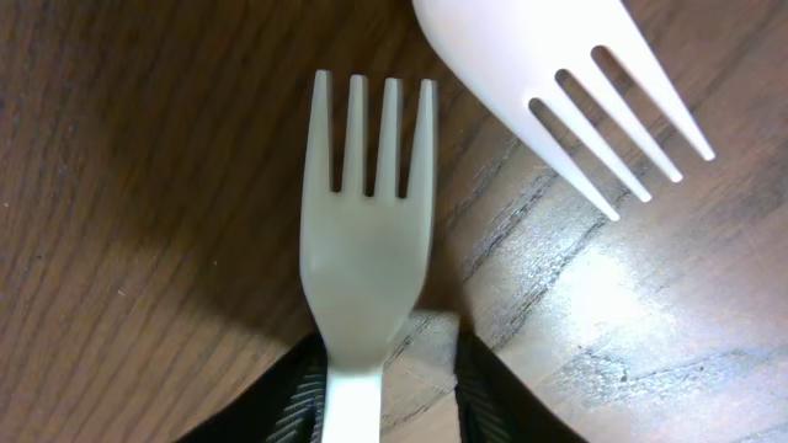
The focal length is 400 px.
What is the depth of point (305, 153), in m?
0.079
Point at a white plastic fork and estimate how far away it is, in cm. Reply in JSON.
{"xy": [367, 234], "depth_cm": 8.1}
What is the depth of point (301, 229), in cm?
8.3
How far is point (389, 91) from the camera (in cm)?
7.3
